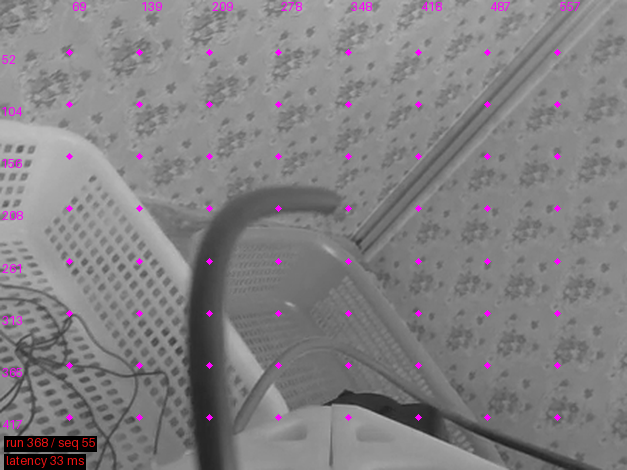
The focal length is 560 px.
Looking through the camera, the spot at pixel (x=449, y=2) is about 708 mm away.
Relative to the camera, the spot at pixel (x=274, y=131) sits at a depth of 745 mm.
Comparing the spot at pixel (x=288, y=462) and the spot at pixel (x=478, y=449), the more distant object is the spot at pixel (x=478, y=449).
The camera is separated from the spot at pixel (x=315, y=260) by 696 mm.
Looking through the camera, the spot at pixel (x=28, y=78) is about 544 mm away.
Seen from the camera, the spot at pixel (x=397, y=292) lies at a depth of 989 mm.
